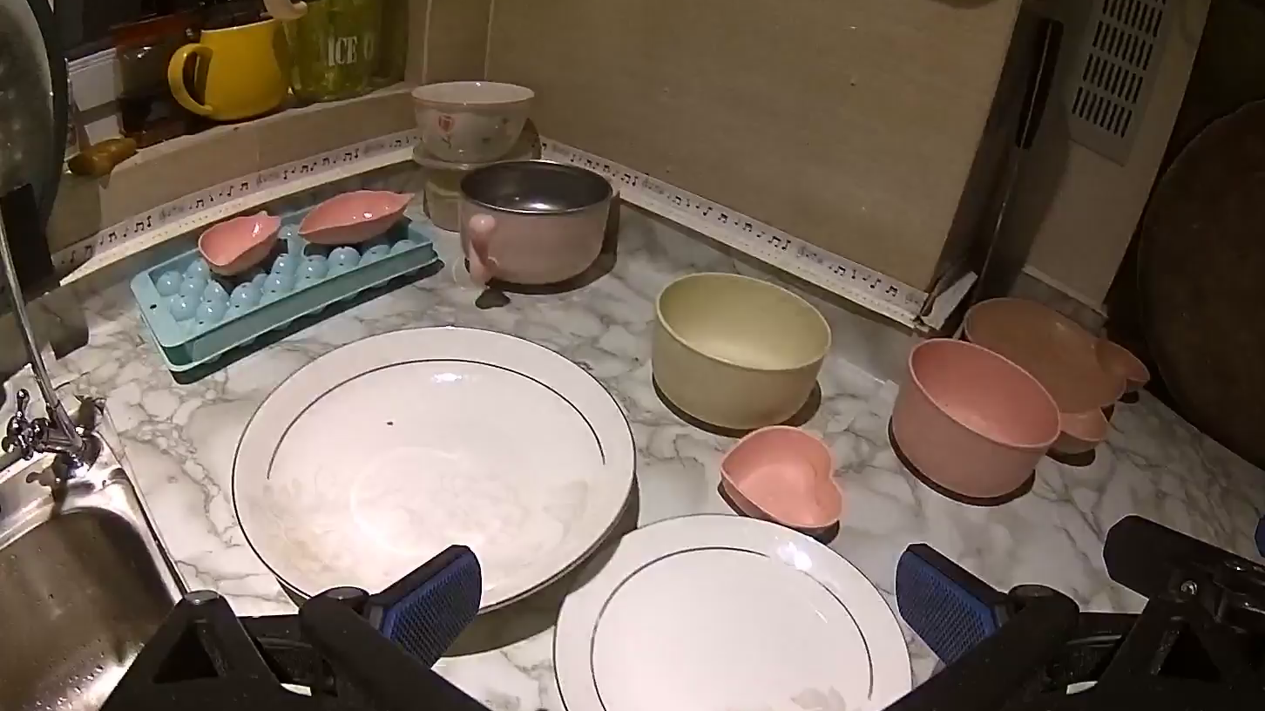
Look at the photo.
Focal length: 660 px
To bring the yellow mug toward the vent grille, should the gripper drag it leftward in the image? no
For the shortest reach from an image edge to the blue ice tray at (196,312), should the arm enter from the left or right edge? left
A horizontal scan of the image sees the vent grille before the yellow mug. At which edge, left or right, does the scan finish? left
